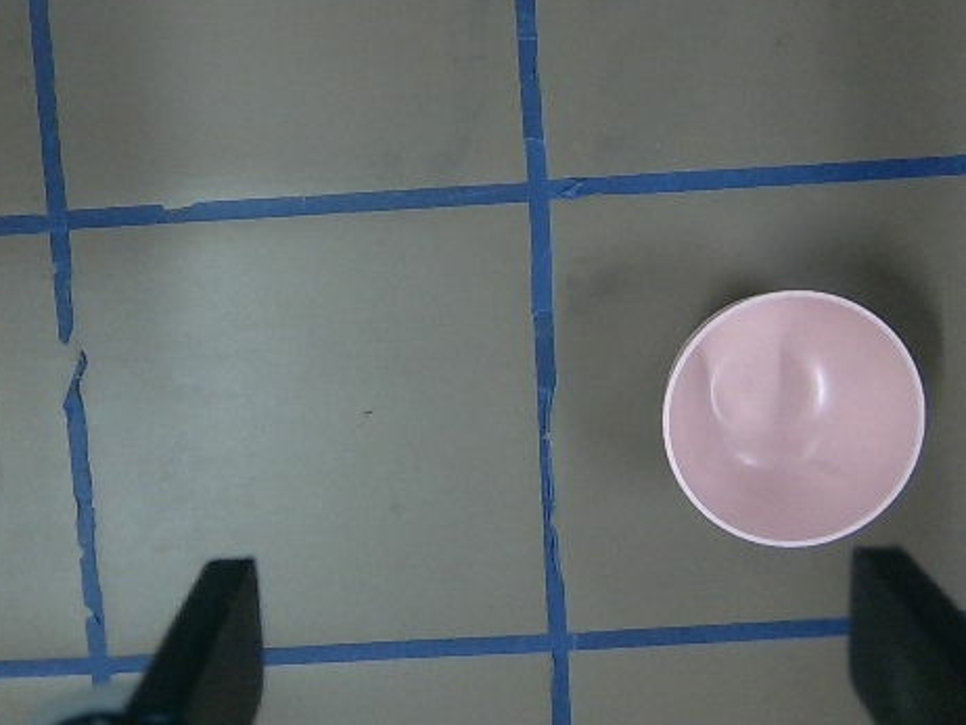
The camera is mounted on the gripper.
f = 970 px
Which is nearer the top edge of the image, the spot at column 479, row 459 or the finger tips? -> the spot at column 479, row 459
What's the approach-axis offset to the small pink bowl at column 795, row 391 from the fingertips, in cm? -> 33.2
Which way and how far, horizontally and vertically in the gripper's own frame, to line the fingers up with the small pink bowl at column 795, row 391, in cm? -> right by 14.8 and down by 6.1
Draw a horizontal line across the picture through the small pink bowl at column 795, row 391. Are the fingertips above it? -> no
